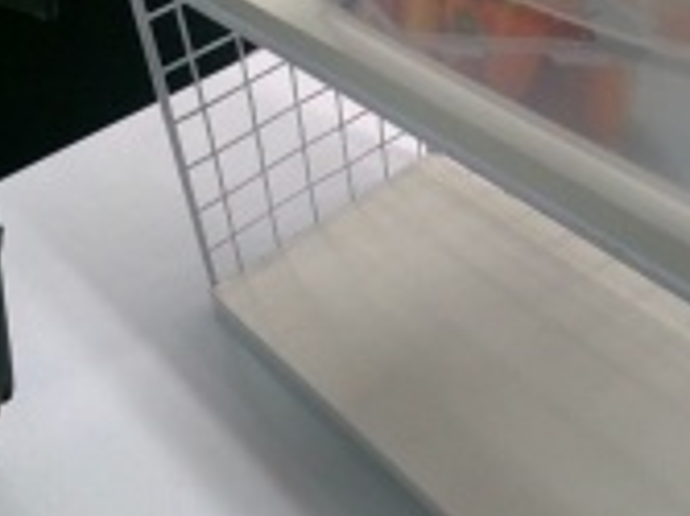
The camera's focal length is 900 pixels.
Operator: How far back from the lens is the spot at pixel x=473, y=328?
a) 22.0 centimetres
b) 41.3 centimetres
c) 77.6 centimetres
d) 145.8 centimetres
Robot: b) 41.3 centimetres
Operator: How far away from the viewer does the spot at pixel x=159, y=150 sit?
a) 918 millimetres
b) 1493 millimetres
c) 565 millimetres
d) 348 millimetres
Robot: c) 565 millimetres
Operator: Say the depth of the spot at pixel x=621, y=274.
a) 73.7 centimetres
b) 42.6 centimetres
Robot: b) 42.6 centimetres
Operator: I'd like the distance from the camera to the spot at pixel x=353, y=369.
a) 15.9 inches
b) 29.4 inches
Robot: a) 15.9 inches
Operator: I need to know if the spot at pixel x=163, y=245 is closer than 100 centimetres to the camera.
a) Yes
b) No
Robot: a) Yes
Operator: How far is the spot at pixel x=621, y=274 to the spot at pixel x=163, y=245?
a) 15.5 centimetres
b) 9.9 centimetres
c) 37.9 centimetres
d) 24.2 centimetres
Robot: d) 24.2 centimetres
